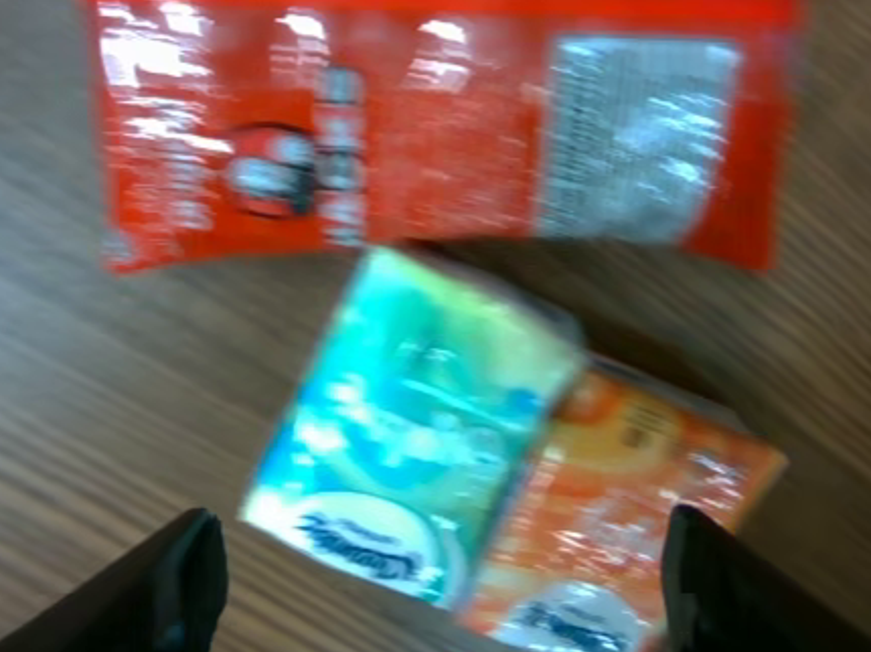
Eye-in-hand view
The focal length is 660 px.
**What is the two-direction offset between the gripper axis and the red snack bag near (369, 94)?
a) left: 12 millimetres / down: 56 millimetres
b) left: 12 millimetres / up: 56 millimetres**
b) left: 12 millimetres / up: 56 millimetres

